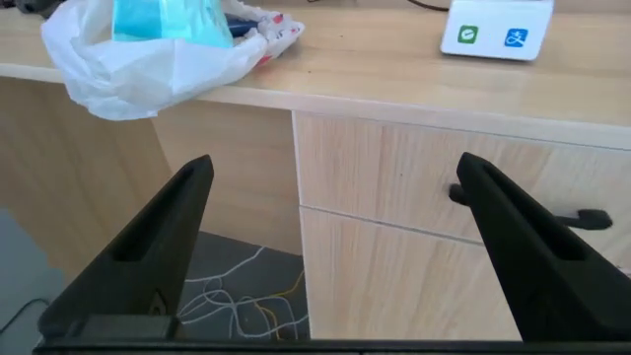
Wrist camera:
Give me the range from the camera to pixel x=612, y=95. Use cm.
Roughly 30.2 centimetres.
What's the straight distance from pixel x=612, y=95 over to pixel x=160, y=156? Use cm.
Roughly 123.0 centimetres.
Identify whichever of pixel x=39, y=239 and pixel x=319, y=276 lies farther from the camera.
Pixel x=39, y=239.
